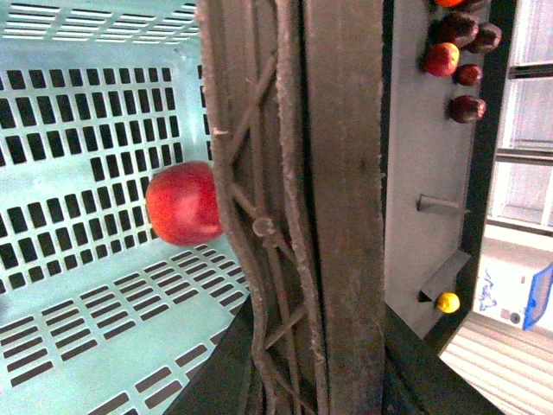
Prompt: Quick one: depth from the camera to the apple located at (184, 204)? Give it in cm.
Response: 30.9 cm

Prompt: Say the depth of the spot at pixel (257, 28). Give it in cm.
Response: 6.2 cm

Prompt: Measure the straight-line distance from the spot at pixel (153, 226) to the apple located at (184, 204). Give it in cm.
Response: 4.2 cm

